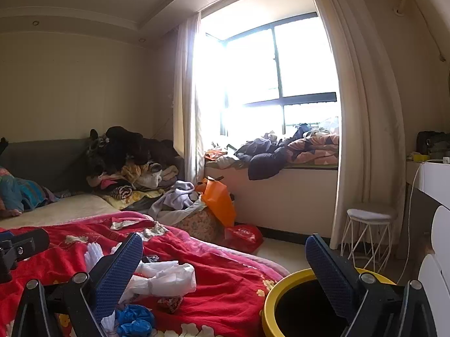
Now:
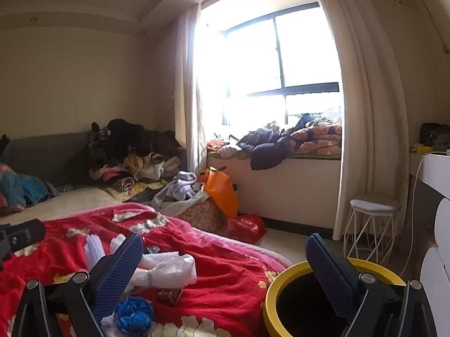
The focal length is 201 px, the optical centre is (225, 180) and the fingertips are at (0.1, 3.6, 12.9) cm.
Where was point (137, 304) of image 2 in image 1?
[138, 312]
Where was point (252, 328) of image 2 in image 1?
[251, 335]
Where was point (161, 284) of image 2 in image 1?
[161, 293]
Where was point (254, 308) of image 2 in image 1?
[253, 316]
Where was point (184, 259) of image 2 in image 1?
[184, 268]
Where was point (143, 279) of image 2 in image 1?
[143, 287]
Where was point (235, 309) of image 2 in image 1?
[234, 316]
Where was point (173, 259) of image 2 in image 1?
[173, 268]
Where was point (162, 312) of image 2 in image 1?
[162, 319]
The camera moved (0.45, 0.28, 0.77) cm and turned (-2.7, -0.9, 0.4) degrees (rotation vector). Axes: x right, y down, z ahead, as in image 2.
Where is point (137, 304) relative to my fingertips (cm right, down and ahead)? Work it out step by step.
In image 1: (138, 312)
Lens distortion: too large to triangulate
Estimated depth ≈ 24.4 cm
Right of the camera ≈ -13.5 cm
Down from the camera ≈ 19.4 cm
Offset = (right, down, depth) − fingertips = (-13.5, 19.4, 24.4) − (0.1, 3.6, 12.9) = (-13.6, 15.8, 11.5) cm
Between the fingers? no
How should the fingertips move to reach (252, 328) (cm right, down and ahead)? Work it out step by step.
In image 1: (251, 335)
Lens distortion: too large to triangulate
Estimated depth ≈ 23.8 cm
Right of the camera ≈ 4.1 cm
Down from the camera ≈ 22.4 cm
Offset = (right, down, depth) − fingertips = (4.1, 22.4, 23.8) − (0.1, 3.6, 12.9) = (4.0, 18.8, 10.9) cm
Between the fingers? no
